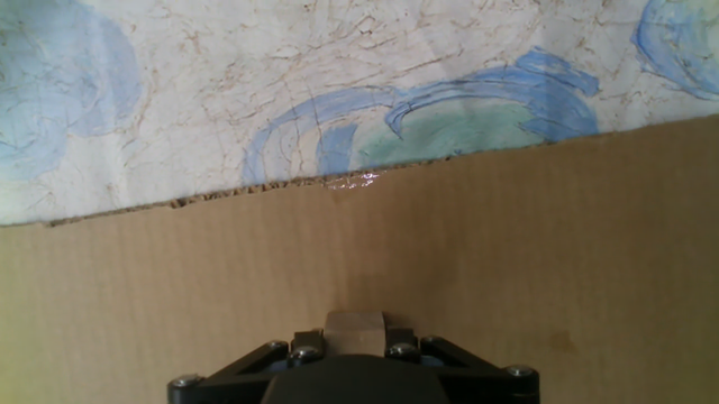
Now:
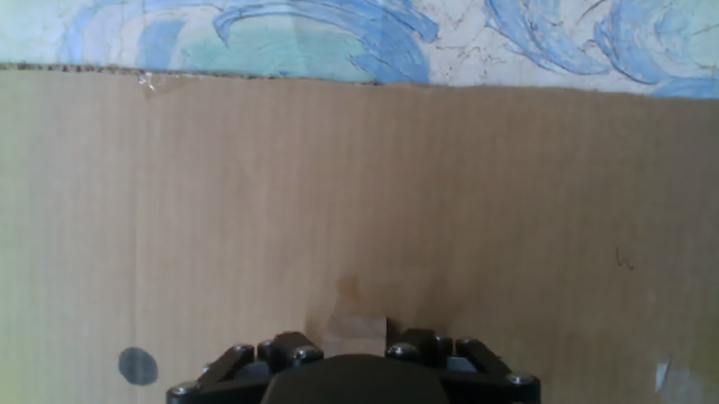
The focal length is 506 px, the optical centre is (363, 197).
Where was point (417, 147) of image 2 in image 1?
[602, 195]
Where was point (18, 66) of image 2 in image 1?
[203, 198]
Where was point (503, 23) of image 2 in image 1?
[658, 65]
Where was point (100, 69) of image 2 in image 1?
[284, 183]
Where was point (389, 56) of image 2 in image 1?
[556, 116]
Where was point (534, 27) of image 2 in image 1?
[687, 64]
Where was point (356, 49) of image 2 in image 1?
[524, 116]
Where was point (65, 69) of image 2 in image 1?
[251, 190]
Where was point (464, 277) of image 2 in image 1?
[671, 308]
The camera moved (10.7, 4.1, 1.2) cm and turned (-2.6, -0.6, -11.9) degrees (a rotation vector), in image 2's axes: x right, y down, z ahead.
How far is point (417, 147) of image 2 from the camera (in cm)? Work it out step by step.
Same point in image 1: (602, 195)
Lens distortion: small
With the camera's turn undone = (602, 195) rotated by (2.6, 0.6, 11.9) degrees = (606, 222)
Disparity in x = 606 - 417 = 189 px
Pixels from centre = 606 - 363 = 243 px
Depth = (focal length · move right - pixels from centre · move ahead) / disparity = (506 · 10.7 - 243 · 1.2) / 189 = (5414.2 - 291.6) / 189 = 5122.6 / 189 = 27.1 cm
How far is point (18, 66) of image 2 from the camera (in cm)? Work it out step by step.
Same point in image 1: (203, 198)
Lens distortion: small
With the camera's turn undone = (203, 198) rotated by (2.6, 0.6, 11.9) degrees = (214, 143)
Disparity in x = 214 - 18 = 196 px
Pixels from centre = 214 - 363 = -149 px
Depth = (focal length · move right - pixels from centre · move ahead) / disparity = (506 · 10.7 - (-149) · 1.2) / 196 = (5414.2 - (-178.8)) / 196 = 5593 / 196 = 28.5 cm
